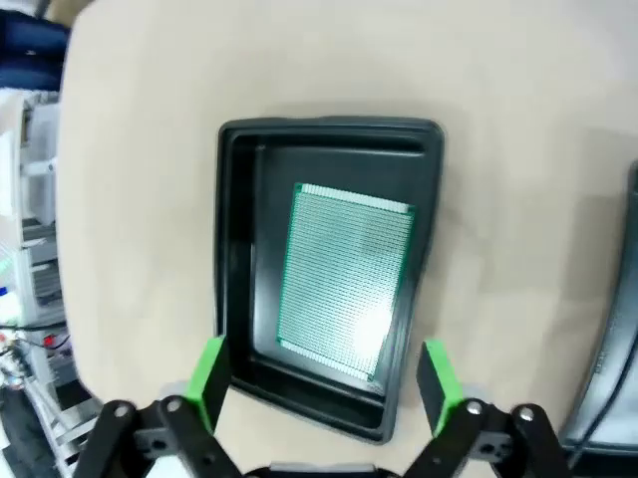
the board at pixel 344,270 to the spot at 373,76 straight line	4.8 inches
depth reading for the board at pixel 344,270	8.8 inches
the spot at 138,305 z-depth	13.6 inches
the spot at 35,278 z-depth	59.8 inches
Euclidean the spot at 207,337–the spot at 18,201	46.7 inches
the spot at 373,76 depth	7.7 inches
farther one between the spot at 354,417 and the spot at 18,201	The spot at 18,201
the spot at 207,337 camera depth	11.7 inches
